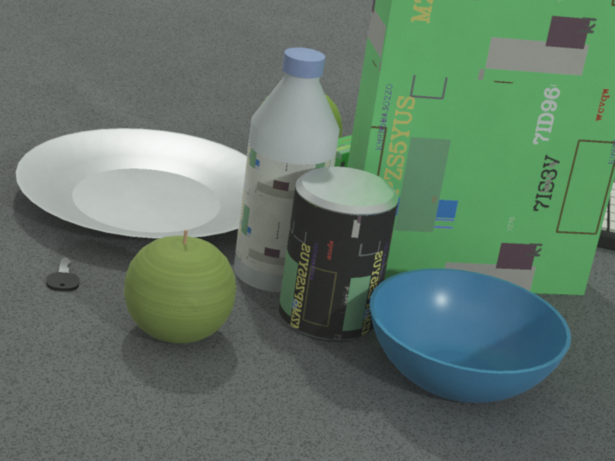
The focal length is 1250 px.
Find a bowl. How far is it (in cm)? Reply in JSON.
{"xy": [467, 333], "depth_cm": 92.1}
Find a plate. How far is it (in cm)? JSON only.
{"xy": [137, 182], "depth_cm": 109.7}
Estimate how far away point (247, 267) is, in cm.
96.1
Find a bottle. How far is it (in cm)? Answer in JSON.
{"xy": [277, 164], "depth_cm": 91.5}
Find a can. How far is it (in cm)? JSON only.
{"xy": [336, 252], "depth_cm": 86.9}
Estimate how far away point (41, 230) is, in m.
1.00
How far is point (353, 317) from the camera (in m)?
0.90
